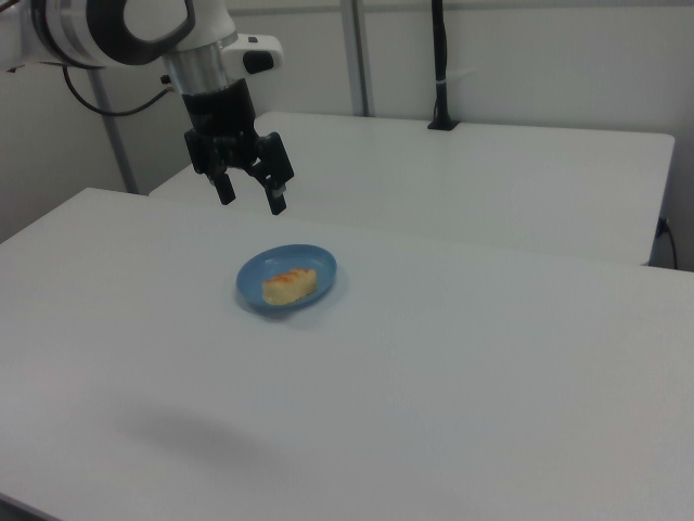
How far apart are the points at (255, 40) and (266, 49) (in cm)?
2.7
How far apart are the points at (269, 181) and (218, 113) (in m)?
0.100
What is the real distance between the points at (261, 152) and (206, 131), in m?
0.068
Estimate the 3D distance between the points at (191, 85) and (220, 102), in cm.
3.7
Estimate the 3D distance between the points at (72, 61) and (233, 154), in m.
0.198
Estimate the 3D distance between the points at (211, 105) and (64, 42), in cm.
16.1
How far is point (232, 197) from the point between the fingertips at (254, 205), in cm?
4.4
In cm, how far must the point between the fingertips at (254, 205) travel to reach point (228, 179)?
5.3
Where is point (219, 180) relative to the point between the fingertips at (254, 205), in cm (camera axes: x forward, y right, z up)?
0.3, -4.6, 3.3
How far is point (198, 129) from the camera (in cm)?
76.6
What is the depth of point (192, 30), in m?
0.686
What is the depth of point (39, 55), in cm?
68.0
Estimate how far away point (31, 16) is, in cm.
65.8
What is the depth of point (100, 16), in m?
0.603
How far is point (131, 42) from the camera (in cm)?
62.1
